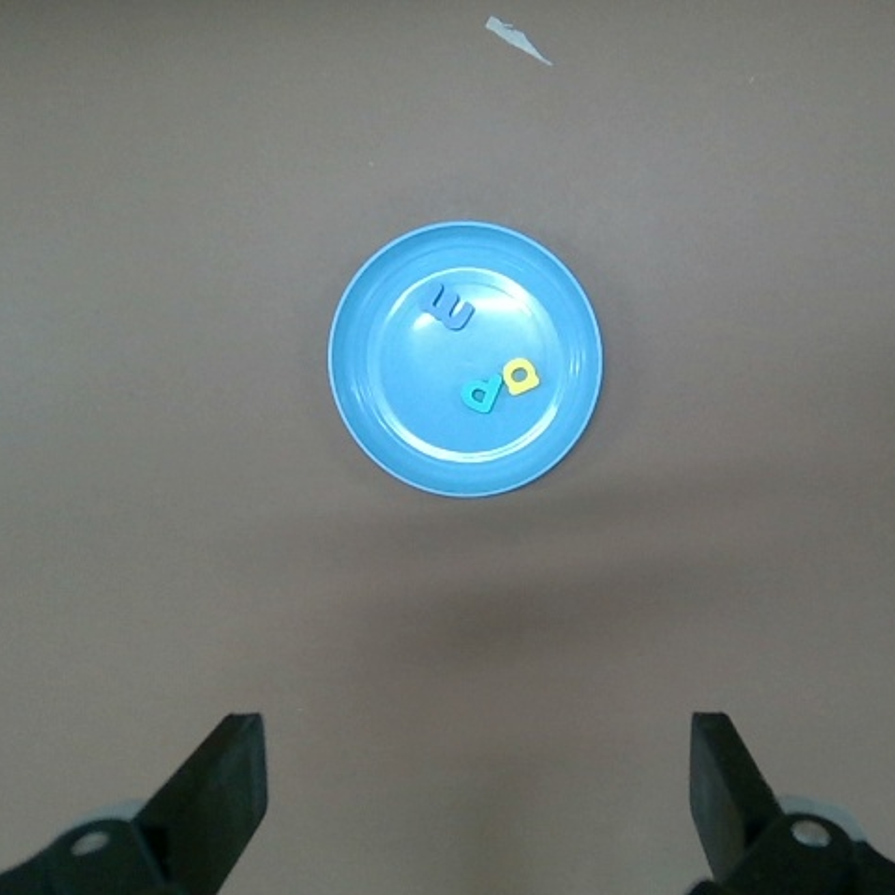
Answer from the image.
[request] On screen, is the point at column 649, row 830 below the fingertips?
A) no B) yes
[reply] B)
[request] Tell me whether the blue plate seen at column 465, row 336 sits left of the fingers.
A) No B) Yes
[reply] B)
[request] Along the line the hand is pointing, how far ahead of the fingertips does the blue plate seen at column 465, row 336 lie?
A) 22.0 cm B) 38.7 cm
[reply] B)
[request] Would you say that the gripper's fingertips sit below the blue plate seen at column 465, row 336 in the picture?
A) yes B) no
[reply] A)
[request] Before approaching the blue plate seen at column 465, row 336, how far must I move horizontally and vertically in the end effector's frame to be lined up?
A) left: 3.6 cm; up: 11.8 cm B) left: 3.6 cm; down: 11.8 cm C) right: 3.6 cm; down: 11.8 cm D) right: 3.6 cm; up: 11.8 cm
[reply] A)
